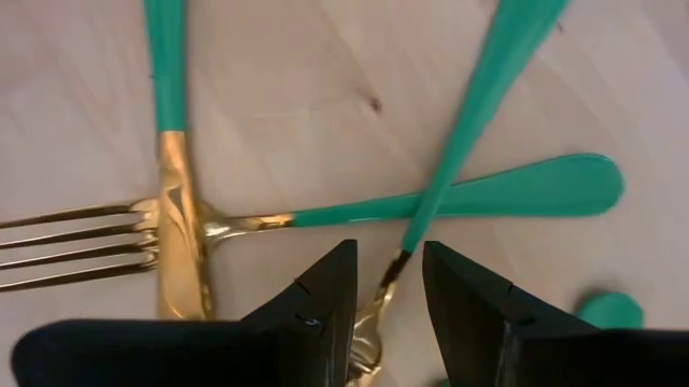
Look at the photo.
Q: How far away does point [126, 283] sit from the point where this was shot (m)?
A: 0.125
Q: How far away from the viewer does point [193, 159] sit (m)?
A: 0.124
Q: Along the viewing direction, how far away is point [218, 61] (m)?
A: 0.123
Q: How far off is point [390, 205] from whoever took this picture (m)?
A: 0.122
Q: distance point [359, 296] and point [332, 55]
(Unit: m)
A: 0.086
